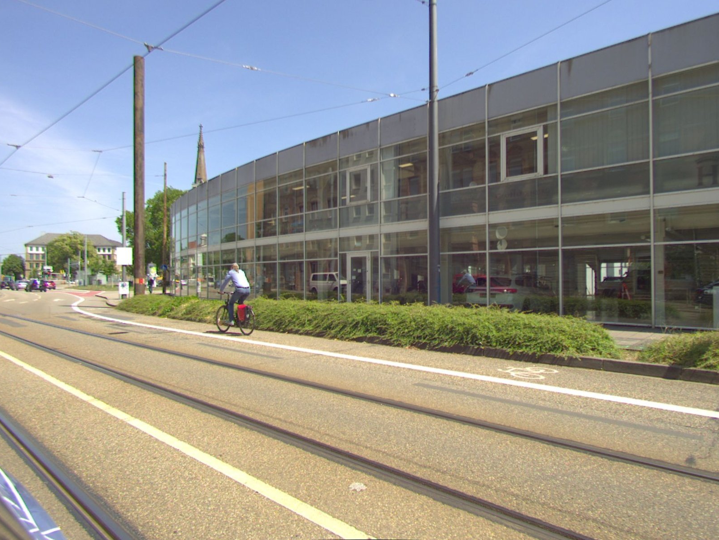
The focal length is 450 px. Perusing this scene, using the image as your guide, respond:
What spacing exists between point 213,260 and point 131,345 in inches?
782

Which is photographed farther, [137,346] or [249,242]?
[249,242]

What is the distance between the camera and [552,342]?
754 cm

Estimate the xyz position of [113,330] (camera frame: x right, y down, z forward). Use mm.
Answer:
(-7197, 1717, 13284)

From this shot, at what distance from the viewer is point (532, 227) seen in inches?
539

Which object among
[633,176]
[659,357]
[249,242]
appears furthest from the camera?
[249,242]

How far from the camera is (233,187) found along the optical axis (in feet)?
79.8

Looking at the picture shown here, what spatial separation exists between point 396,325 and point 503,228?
6366mm

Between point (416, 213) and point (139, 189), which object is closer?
point (416, 213)

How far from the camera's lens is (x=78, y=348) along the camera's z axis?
9829 millimetres

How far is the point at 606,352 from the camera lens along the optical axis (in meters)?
7.34

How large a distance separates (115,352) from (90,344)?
173 centimetres

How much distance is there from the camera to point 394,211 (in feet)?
52.8

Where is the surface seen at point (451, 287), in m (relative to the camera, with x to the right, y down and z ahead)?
(3.27, 0.61, 15.79)

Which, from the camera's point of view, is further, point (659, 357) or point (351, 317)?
point (351, 317)

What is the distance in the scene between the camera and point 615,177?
1117cm

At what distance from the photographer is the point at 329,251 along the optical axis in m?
20.0

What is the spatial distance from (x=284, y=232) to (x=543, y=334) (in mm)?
15843

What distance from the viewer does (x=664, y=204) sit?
10.5 meters

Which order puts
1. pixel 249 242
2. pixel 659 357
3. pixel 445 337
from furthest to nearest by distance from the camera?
pixel 249 242 > pixel 445 337 > pixel 659 357

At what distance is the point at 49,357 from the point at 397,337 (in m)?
6.82

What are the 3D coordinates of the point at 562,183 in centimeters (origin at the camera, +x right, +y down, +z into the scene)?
(553, -229, 1207)

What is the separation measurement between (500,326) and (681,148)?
6599 millimetres
